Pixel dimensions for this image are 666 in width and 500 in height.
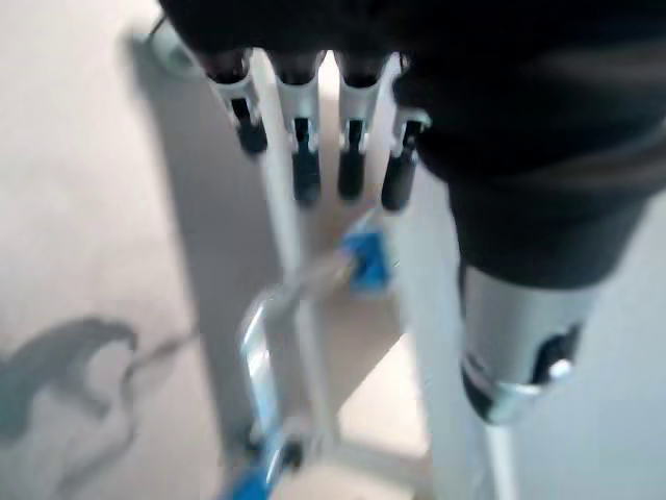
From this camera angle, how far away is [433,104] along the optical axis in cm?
6.8

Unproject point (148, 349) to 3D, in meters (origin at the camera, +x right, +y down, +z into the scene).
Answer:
(-0.307, 0.131, 0.526)

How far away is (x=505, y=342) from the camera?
137 mm

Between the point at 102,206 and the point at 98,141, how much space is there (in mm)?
93

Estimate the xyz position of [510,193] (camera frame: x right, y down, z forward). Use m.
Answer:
(0.043, -0.019, 0.082)

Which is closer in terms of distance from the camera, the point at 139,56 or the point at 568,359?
the point at 568,359

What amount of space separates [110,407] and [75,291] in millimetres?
179

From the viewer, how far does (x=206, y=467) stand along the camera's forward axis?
58.1 centimetres

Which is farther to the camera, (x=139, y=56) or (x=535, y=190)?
(x=139, y=56)

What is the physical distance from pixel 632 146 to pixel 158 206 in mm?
583

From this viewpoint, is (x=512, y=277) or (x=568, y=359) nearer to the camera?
(x=512, y=277)

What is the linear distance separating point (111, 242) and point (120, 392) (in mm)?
226

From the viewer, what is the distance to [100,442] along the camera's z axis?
47.0 cm

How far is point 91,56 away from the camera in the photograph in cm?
45.7

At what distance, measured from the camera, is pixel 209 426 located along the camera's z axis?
0.589 m

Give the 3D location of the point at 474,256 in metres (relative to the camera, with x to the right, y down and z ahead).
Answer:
(0.048, -0.004, 0.116)

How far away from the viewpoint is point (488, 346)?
0.474ft

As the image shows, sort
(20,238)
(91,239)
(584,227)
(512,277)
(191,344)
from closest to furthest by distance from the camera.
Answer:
(584,227) → (512,277) → (20,238) → (91,239) → (191,344)

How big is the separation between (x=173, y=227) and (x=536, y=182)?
570mm

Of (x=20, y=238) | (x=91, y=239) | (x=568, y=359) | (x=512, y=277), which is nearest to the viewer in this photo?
(x=512, y=277)

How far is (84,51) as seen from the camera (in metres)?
0.452

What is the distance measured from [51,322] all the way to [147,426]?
0.693 ft

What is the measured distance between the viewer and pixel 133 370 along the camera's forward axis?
1.673 ft
